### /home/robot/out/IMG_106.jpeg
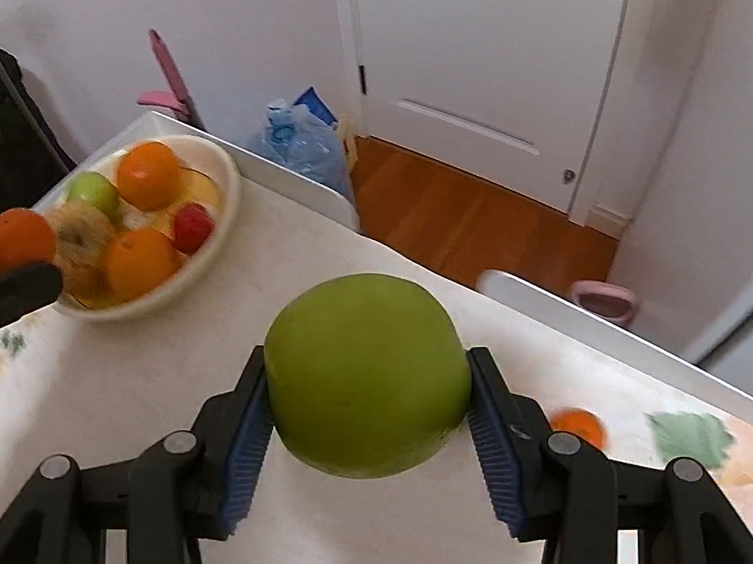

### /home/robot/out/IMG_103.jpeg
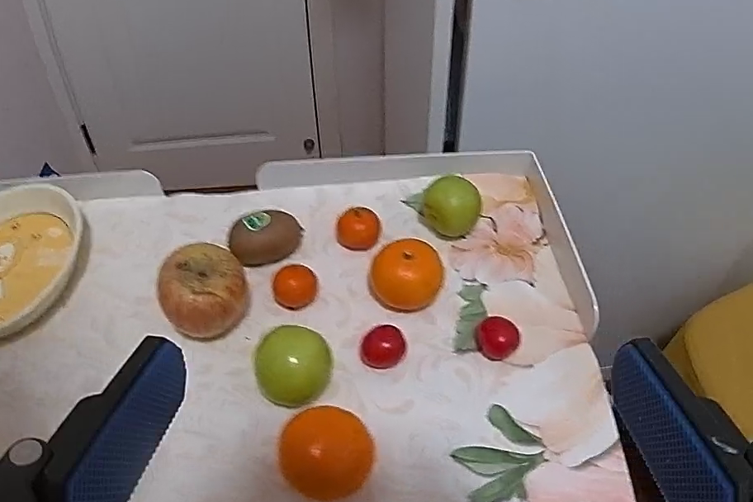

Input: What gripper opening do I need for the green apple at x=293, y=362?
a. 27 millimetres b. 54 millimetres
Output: b
